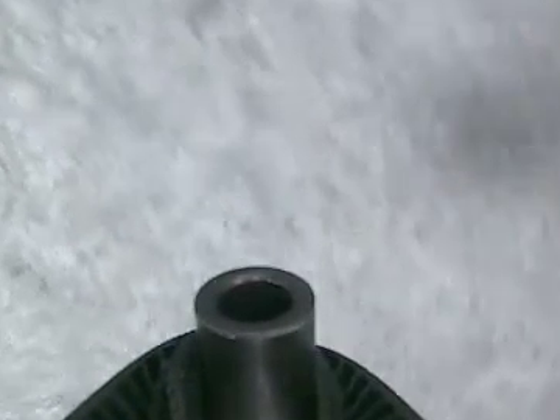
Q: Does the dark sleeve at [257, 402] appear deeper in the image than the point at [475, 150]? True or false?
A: False
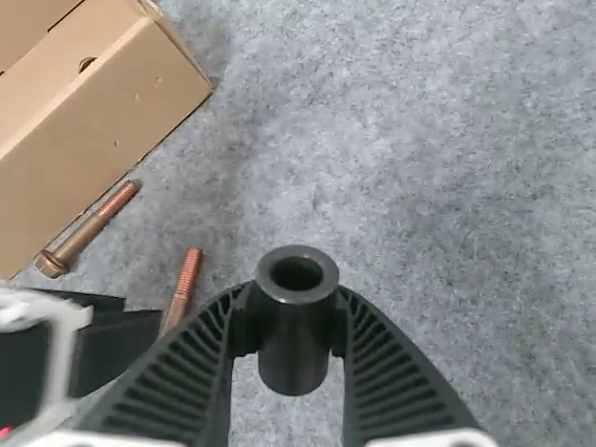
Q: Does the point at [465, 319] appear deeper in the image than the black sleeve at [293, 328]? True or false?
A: True
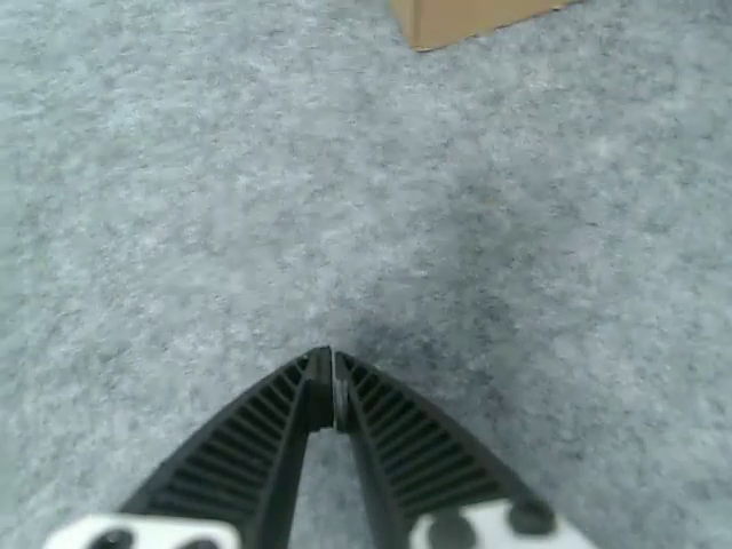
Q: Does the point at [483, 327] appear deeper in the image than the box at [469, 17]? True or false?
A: False
